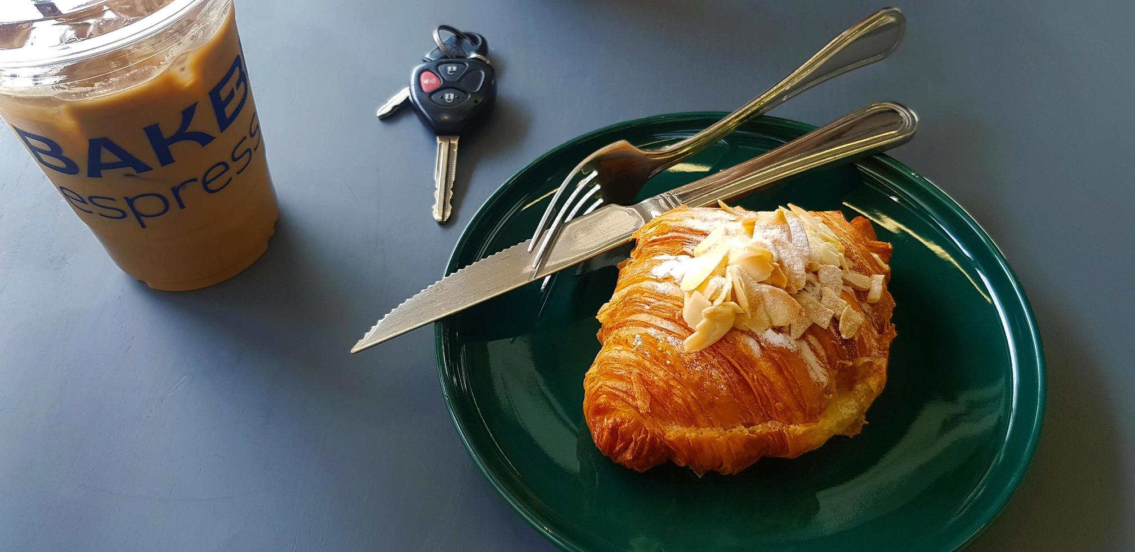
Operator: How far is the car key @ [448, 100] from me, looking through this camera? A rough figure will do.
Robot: Maybe 17 inches.
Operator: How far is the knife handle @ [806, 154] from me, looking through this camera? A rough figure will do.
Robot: Maybe 15 inches.
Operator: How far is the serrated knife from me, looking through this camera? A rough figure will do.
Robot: Maybe 15 inches.
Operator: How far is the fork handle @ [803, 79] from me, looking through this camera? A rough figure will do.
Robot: Maybe 16 inches.
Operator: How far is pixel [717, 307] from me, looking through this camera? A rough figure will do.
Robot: Maybe 12 inches.
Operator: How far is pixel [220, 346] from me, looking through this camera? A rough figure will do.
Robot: Maybe 15 inches.
